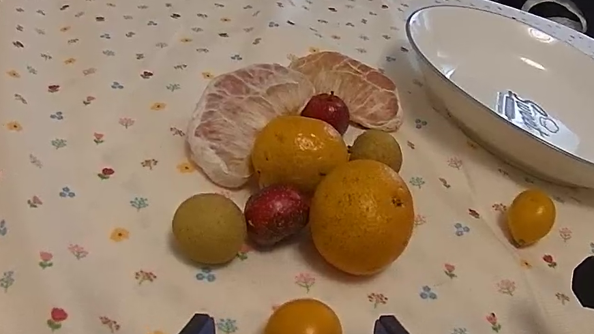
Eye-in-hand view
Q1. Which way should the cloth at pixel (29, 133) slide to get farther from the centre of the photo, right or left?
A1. Left.

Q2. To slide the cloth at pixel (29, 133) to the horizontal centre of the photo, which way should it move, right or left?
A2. Right.

